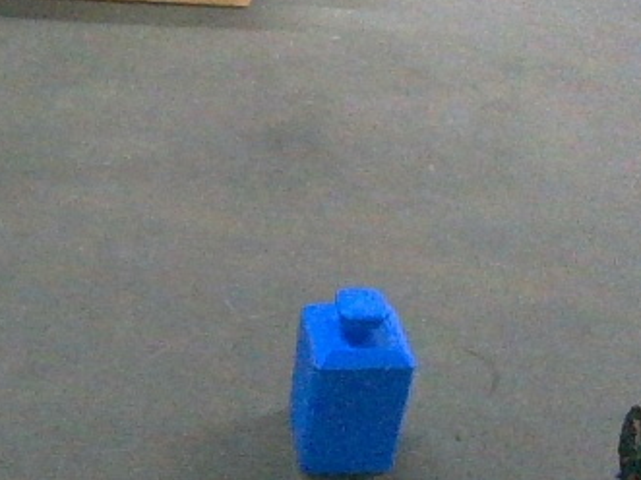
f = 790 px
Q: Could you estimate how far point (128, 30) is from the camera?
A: 1016 millimetres or so.
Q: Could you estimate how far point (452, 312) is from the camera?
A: 514 millimetres or so.
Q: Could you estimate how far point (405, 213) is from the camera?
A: 631 millimetres or so.
